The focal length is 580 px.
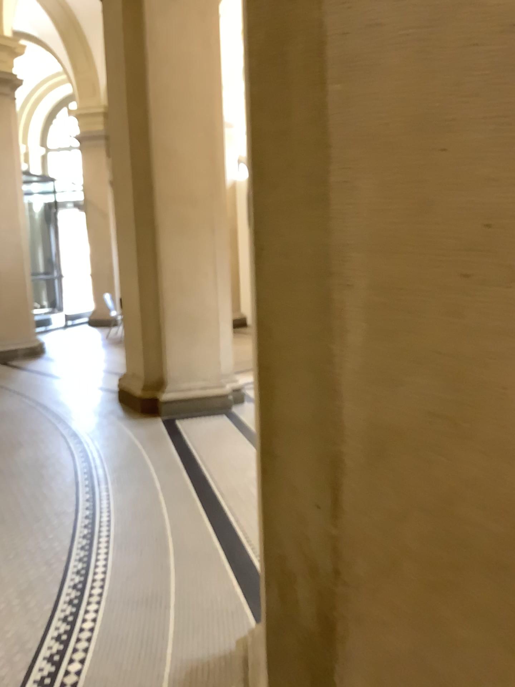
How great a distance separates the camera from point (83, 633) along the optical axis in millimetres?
2312

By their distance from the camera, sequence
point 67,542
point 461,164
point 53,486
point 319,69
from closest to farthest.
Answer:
point 461,164
point 319,69
point 67,542
point 53,486

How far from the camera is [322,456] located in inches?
47.0

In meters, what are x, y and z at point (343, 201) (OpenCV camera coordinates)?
(0.13, -0.22, 0.92)

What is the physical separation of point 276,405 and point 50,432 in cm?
410

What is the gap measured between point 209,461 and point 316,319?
3.18 metres

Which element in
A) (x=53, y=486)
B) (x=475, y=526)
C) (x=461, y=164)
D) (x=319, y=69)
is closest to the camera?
(x=461, y=164)

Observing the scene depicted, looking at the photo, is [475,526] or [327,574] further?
[327,574]

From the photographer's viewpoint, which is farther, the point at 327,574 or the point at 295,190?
the point at 327,574

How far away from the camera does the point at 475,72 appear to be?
85cm

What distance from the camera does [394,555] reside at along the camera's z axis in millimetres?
985

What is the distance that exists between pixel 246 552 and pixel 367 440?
211cm

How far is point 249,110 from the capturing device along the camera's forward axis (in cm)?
117

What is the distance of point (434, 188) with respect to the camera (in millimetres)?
885

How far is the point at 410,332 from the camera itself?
0.93 m

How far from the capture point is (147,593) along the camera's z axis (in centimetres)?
256

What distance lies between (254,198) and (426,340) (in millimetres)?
508

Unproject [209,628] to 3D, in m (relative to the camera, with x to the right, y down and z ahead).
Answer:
(-0.20, 1.14, 2.31)

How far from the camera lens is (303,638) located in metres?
1.27

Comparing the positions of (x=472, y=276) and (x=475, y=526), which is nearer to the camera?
(x=472, y=276)

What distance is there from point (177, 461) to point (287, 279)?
3235 mm

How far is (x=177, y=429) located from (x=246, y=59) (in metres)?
4.04

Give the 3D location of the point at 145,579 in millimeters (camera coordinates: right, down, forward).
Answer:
(-524, 1096, 2668)
